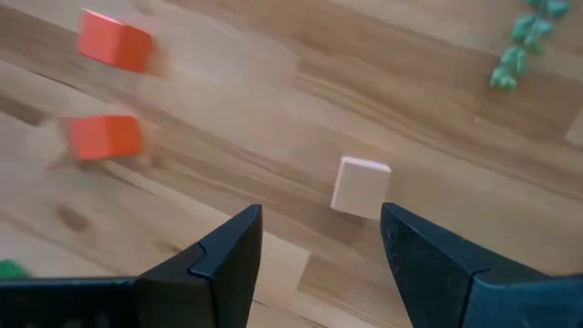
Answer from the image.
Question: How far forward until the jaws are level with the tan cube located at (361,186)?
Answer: 65 millimetres

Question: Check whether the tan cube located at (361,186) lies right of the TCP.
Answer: yes

